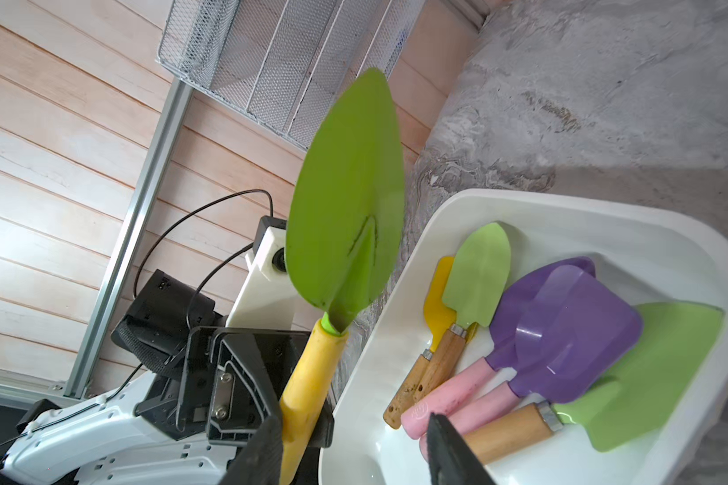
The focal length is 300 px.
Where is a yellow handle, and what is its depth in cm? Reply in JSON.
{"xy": [302, 400], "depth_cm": 14.7}
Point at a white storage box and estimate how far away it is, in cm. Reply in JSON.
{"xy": [663, 258], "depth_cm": 17.1}
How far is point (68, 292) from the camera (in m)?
0.563
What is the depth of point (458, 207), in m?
0.310
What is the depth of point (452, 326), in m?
0.305
